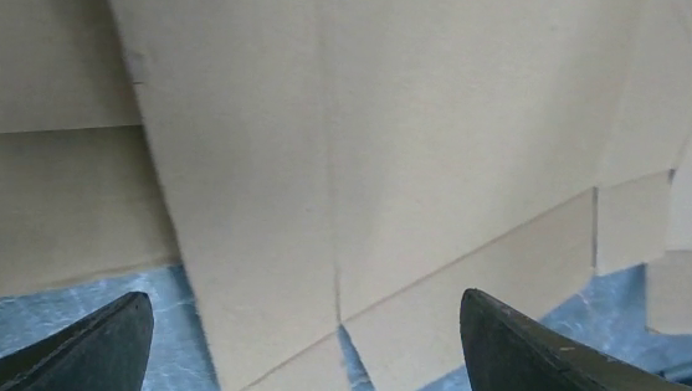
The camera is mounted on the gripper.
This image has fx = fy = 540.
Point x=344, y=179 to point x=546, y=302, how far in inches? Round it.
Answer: Approximately 7 inches.
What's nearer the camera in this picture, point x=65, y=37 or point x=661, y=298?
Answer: Point x=65, y=37.
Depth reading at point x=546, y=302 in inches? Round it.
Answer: Approximately 13 inches.
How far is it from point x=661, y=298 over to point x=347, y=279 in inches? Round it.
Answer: Approximately 12 inches.
